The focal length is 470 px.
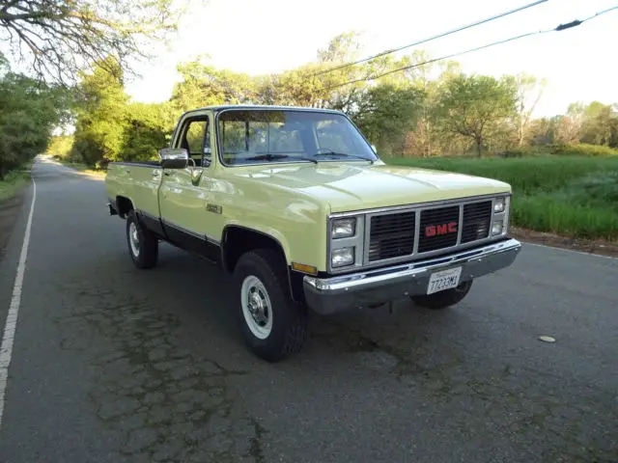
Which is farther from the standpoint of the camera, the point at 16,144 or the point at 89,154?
the point at 89,154

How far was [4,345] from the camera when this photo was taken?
4059 mm

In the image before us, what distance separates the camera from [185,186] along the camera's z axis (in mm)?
4738

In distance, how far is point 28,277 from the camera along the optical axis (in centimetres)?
637

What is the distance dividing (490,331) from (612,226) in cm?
596

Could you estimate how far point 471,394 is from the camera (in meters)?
3.16

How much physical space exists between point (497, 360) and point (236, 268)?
2.17m

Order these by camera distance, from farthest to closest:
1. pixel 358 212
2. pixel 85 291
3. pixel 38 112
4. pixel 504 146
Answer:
pixel 504 146 → pixel 38 112 → pixel 85 291 → pixel 358 212

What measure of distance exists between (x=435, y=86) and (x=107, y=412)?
2652 inches

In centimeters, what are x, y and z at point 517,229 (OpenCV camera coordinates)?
(438, -5, 999)

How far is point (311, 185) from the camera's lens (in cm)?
336

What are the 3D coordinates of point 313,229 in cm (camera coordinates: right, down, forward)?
(3, -2, 302)

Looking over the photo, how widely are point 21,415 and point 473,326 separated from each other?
11.7ft

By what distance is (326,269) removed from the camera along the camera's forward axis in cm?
303

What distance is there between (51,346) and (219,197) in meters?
1.91

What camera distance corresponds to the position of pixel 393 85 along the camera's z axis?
41281 mm

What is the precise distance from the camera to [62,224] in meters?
11.4

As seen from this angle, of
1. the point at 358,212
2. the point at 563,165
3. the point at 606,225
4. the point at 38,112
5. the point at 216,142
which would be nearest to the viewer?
the point at 358,212

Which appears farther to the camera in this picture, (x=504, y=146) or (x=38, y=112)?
(x=504, y=146)

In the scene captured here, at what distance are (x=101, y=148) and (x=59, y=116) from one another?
1305cm

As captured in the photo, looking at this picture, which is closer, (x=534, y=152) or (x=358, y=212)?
(x=358, y=212)

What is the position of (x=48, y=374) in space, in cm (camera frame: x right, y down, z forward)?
(-193, 106, 353)

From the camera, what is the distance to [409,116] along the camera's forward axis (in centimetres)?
4159
